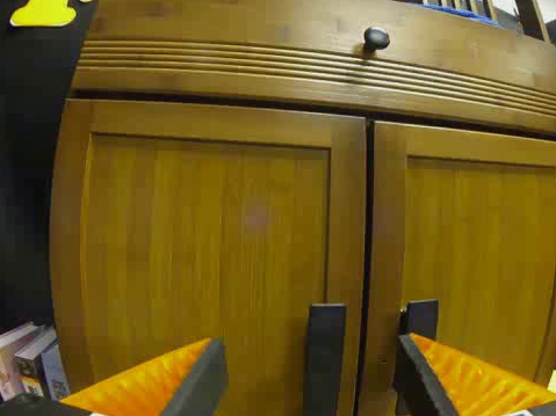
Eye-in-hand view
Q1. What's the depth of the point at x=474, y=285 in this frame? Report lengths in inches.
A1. about 13.1 inches

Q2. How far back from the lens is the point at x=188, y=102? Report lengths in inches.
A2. about 12.5 inches

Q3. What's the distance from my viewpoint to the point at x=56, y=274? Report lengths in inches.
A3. about 11.2 inches

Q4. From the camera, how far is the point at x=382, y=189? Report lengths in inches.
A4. about 12.7 inches

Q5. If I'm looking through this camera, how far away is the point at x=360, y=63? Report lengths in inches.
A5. about 13.0 inches

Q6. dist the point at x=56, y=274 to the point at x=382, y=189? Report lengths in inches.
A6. about 12.1 inches

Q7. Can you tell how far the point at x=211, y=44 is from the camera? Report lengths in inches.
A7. about 12.3 inches

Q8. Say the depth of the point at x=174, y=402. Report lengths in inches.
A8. about 4.1 inches

